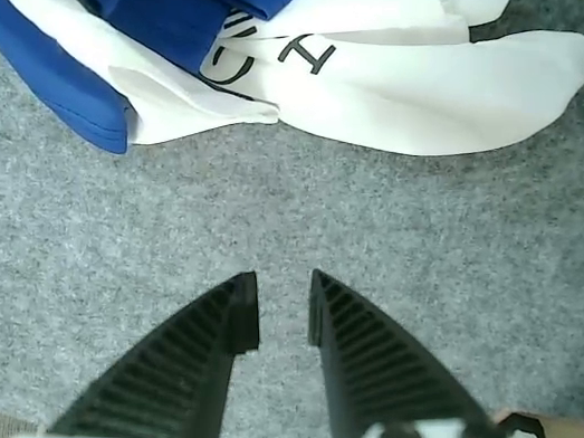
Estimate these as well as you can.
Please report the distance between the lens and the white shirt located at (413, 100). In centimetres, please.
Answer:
Roughly 18.3 centimetres from the viewpoint.
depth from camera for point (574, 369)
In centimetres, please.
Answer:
Roughly 24.3 centimetres.
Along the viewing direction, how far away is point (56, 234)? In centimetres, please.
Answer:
That's 25.5 centimetres.
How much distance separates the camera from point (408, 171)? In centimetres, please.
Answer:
It's 22.7 centimetres away.
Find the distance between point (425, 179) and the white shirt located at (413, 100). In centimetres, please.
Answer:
Roughly 5.3 centimetres in a straight line.
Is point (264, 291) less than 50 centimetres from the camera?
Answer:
Yes.
